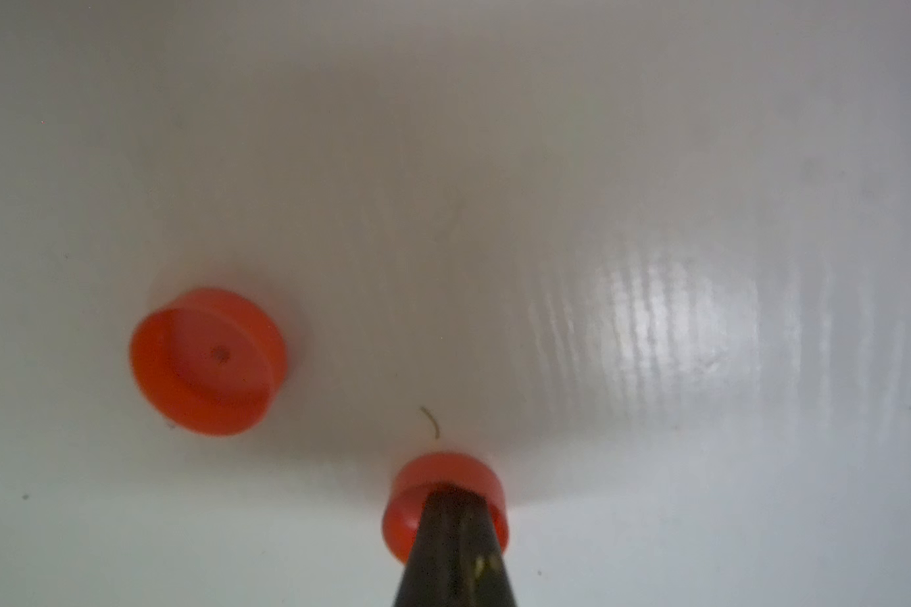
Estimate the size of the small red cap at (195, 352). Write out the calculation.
Actual size ≈ 2.7 cm
Opposite edges: (139, 323), (274, 394)
Apparent size = sqrt((274 - 139)^2 + (394 - 323)^2) = 153 px
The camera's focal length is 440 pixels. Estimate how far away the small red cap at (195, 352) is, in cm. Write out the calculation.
Depth = focal length * actual size / apparent size = 440 * 2.7 / 153 = 7.8 cm
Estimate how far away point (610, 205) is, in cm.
7.2
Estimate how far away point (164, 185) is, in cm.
7.5
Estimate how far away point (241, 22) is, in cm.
6.6
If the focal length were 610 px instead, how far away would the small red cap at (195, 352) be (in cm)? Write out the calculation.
Depth = focal length * actual size / apparent size = 610 * 2.7 / 153 = 10.8 cm
